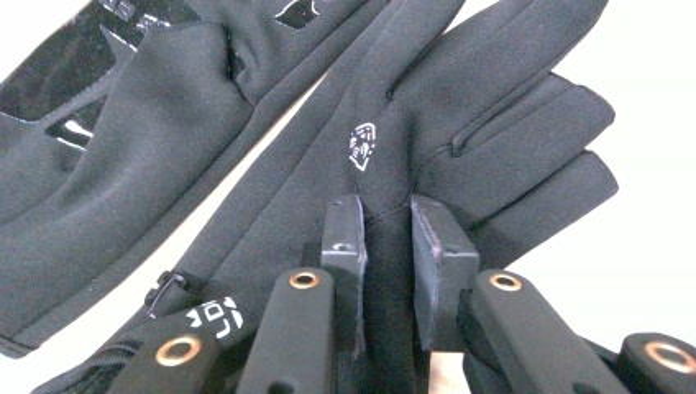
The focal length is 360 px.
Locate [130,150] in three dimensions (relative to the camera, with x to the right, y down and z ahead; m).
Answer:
(-0.072, -0.016, 0.118)

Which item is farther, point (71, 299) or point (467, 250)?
point (71, 299)

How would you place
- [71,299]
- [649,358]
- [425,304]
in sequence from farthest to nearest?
[71,299], [425,304], [649,358]

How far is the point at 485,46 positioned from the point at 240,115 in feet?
0.26

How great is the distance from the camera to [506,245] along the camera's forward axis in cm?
9.0

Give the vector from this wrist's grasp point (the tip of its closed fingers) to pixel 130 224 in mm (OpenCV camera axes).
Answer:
(-80, 2, 5)

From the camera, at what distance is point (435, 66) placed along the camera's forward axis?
98mm

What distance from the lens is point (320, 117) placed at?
10.6 centimetres

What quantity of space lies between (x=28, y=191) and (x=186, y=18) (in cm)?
8.3

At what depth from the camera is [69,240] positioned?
0.11 metres

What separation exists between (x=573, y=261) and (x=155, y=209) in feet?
0.43

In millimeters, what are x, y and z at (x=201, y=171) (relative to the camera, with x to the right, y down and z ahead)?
(-50, -9, 122)

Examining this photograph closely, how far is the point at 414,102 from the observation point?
3.78 inches

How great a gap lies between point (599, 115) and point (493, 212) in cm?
3.7

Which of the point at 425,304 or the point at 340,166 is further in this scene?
the point at 340,166

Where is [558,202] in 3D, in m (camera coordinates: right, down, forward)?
(0.054, 0.001, 0.090)

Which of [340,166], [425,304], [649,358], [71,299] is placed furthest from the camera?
[71,299]

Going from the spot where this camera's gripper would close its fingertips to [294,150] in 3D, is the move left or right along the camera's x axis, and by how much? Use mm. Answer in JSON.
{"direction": "left", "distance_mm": 24}

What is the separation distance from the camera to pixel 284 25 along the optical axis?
129mm

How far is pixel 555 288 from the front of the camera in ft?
0.34

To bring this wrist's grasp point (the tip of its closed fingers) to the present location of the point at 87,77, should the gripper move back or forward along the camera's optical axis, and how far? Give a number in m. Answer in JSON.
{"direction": "forward", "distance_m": 0.025}

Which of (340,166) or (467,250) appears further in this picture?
(340,166)

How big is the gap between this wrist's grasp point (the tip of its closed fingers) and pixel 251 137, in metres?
0.05

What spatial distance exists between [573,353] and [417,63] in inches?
3.16

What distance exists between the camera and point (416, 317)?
0.279 ft

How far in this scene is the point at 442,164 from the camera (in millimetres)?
95

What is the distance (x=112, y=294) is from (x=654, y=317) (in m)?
0.17
